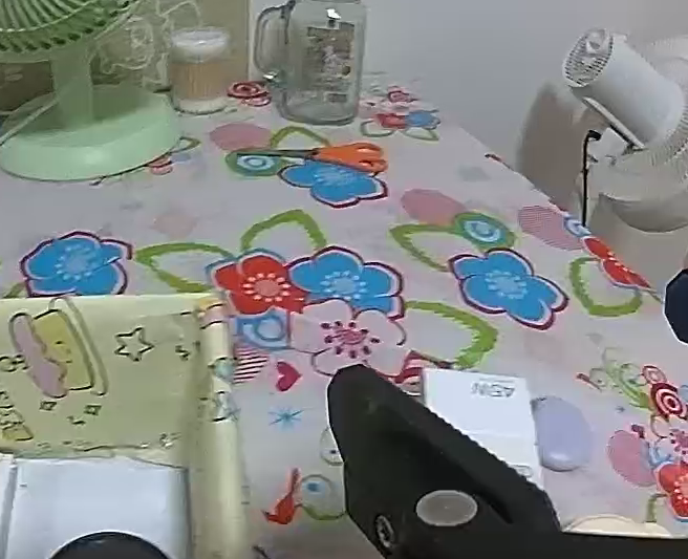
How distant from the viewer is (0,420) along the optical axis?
0.780ft

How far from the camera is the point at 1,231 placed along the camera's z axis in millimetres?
417

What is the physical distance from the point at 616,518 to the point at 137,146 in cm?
44.2

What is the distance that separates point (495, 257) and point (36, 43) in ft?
1.18

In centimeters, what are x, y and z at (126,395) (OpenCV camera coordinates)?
(-8.6, 4.7, 24.4)

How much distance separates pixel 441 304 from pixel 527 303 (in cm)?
6.3

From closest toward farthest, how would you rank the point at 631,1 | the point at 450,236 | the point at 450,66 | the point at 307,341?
1. the point at 307,341
2. the point at 450,236
3. the point at 450,66
4. the point at 631,1

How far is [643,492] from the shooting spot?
304 millimetres

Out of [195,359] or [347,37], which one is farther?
[347,37]

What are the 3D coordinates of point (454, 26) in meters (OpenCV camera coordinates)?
(0.153, -0.320, 0.778)

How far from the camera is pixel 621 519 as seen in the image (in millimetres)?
277

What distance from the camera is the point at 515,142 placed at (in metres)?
0.94

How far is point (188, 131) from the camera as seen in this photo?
0.57 m

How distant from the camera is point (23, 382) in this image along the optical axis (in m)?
0.23

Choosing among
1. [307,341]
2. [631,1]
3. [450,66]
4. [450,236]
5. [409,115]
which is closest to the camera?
[307,341]

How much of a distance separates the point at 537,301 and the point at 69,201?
34.6cm

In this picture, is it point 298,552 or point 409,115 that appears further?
point 409,115

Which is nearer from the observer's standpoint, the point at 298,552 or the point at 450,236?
the point at 298,552

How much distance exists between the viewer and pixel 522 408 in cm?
30.6

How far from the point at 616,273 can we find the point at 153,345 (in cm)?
36.4

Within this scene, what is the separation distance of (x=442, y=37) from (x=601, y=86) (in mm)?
211

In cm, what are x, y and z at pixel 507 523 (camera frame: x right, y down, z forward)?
(1.9, 2.6, 6.6)

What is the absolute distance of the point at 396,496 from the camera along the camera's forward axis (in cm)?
8.3
